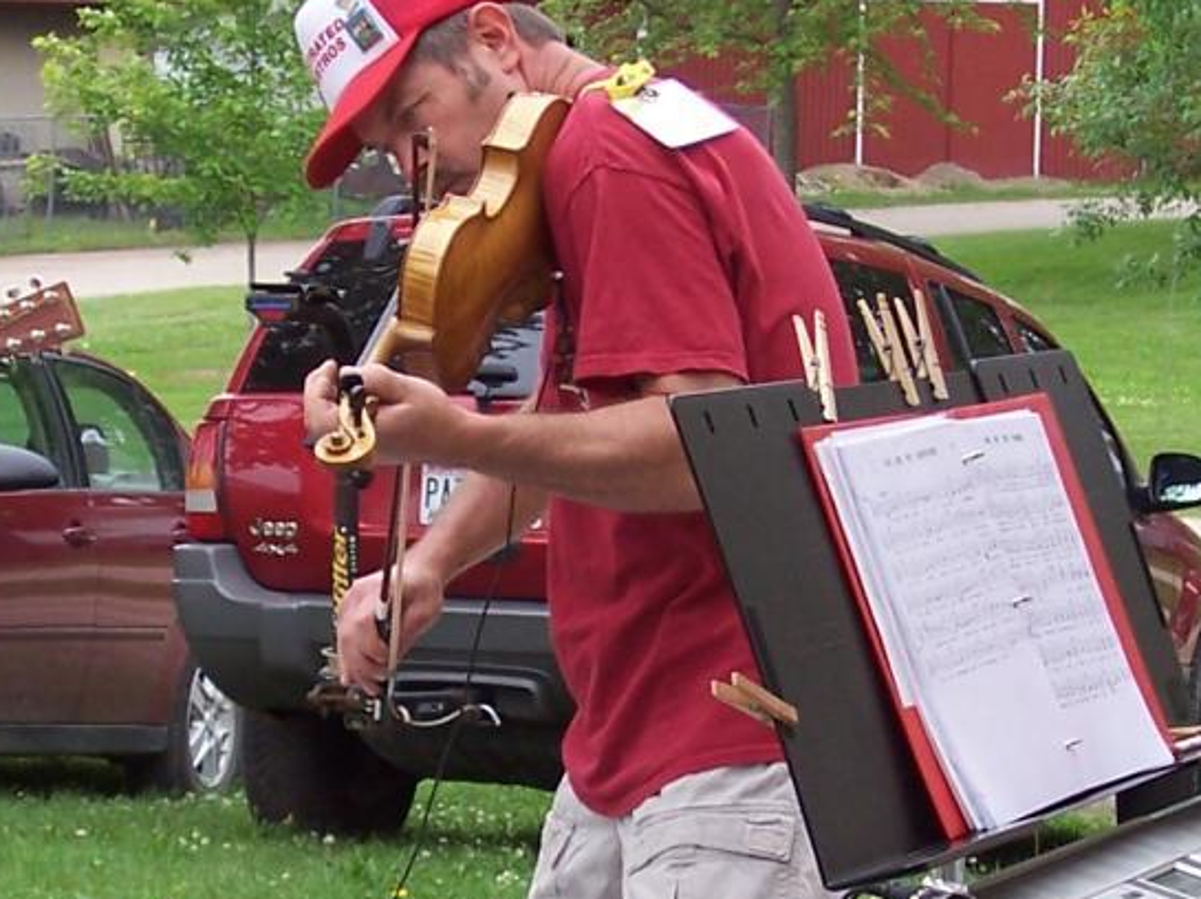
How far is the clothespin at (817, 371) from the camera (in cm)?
430.1
